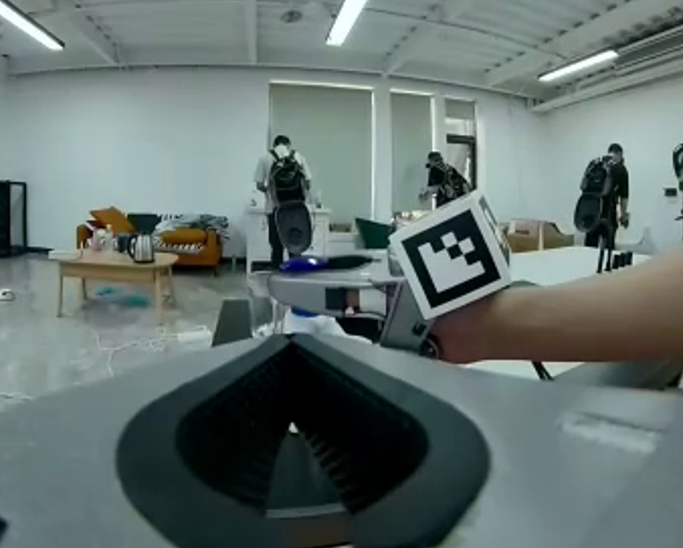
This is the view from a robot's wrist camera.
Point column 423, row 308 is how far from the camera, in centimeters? roughly 22.6 centimeters
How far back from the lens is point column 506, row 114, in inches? roughly 175.6 inches
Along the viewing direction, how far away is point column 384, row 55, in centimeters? roughly 351.5 centimeters
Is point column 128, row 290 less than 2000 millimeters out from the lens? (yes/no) no
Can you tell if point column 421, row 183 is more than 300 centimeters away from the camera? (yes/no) yes
